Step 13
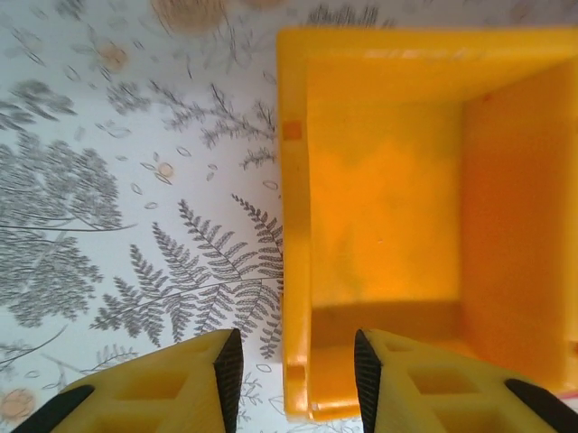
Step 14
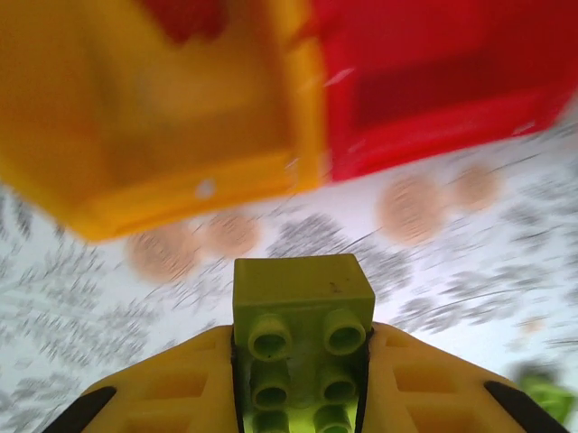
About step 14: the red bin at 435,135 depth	16.5 centimetres
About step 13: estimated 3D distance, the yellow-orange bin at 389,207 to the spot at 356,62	9.3 centimetres
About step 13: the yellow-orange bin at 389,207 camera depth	20.5 centimetres
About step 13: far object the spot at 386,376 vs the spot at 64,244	the spot at 64,244
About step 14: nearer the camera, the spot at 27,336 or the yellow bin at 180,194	the yellow bin at 180,194
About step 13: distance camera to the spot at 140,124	19.3 centimetres
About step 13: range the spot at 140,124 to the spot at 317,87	10.0 centimetres
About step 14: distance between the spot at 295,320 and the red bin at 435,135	12.7 centimetres
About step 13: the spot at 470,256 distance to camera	20.6 centimetres
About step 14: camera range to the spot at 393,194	20.8 centimetres
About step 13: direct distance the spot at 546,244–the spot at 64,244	24.2 centimetres
